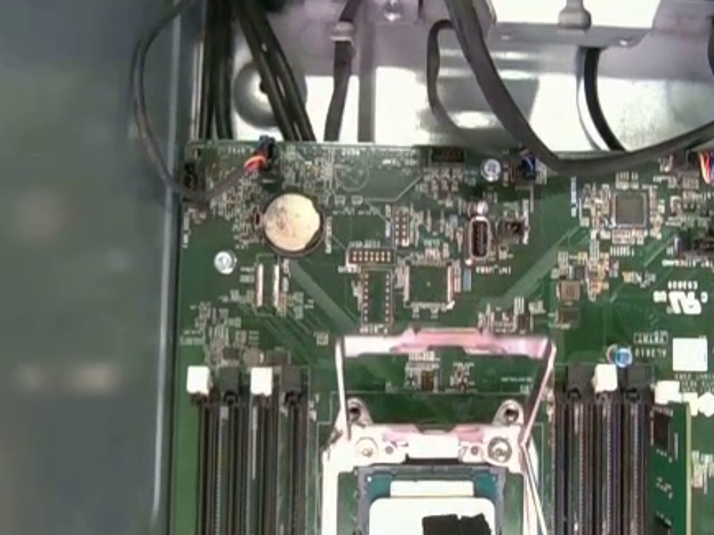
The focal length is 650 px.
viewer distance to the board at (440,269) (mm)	233
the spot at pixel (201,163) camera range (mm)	240
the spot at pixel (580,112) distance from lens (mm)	247
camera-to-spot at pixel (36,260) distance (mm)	151
